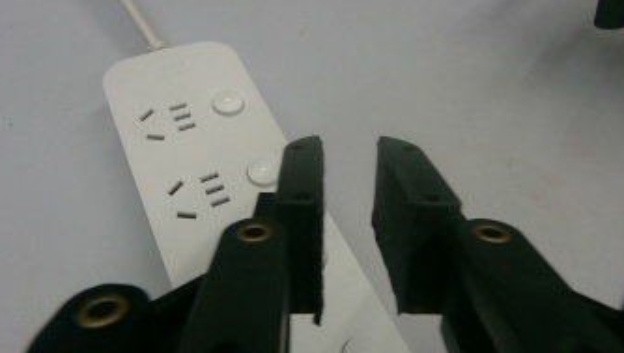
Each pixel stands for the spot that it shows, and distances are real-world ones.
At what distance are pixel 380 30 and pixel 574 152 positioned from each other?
0.15 m

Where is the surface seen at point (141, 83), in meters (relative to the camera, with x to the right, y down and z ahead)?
(-0.082, -0.045, 0.198)

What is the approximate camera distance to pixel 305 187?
9.0 cm

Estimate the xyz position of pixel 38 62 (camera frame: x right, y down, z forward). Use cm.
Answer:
(-15.9, -6.6, 24.0)

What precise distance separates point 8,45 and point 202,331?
269 mm

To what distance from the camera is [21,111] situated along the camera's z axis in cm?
22.0

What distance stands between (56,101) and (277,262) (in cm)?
21.3

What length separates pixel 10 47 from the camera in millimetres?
244

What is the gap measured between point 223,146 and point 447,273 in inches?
4.98

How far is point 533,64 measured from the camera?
0.943 feet

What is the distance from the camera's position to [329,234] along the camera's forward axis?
16.5cm

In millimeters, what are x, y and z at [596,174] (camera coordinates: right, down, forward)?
(171, -1, 238)

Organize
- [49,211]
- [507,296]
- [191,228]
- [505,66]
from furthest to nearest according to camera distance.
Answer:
[505,66], [49,211], [191,228], [507,296]

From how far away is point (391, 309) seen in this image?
0.597 feet

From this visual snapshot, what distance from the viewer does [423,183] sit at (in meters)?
0.09

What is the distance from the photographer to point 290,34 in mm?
277

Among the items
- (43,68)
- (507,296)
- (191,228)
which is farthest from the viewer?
(43,68)

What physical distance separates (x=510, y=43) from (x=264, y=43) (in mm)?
181

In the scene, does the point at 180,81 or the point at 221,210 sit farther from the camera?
the point at 180,81

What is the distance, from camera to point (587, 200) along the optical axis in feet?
0.74

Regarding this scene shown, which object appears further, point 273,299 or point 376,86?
point 376,86

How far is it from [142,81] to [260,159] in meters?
0.07

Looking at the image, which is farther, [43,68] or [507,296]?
[43,68]
